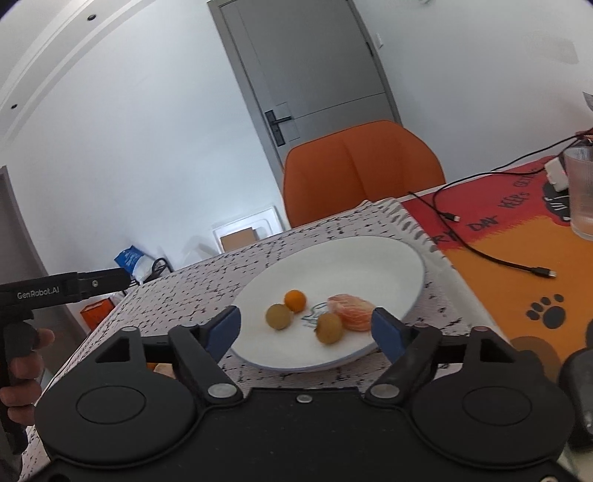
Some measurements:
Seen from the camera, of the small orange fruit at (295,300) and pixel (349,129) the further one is pixel (349,129).
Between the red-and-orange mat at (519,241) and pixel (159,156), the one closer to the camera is the red-and-orange mat at (519,241).
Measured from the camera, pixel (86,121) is 150.4 cm away.
